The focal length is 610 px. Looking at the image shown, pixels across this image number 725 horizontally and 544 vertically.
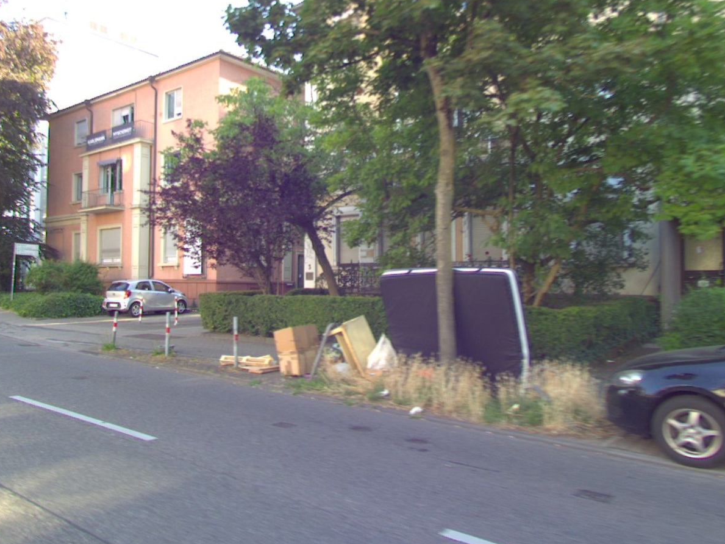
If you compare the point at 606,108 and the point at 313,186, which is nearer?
the point at 606,108

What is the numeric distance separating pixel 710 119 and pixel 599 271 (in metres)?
4.18

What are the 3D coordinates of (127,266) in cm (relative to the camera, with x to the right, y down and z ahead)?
(-1181, -24, 2956)

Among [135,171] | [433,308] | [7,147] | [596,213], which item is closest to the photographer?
[433,308]

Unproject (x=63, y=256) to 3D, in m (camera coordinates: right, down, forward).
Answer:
(-17.85, -0.88, 34.61)

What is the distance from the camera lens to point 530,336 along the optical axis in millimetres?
8028

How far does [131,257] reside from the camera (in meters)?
29.2

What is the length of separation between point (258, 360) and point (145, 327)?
9177 millimetres

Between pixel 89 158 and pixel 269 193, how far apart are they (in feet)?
68.9

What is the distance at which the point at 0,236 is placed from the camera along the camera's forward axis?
31.9 metres

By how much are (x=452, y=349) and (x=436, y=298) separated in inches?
28.6

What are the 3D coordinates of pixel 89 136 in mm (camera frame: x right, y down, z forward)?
(-15475, -7453, 33008)

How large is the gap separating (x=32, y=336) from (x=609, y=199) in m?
15.6

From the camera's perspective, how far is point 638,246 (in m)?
16.3

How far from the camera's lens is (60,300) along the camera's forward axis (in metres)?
23.1

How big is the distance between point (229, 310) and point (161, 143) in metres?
17.1

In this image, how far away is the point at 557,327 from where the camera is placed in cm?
1055

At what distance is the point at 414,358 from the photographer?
8.95 meters

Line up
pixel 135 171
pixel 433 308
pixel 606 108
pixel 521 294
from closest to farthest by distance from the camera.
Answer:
pixel 521 294, pixel 433 308, pixel 606 108, pixel 135 171

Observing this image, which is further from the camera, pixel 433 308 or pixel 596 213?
pixel 596 213

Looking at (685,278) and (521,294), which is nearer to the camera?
(521,294)

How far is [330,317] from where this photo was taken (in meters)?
13.2

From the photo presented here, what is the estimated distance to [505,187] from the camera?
11.2m
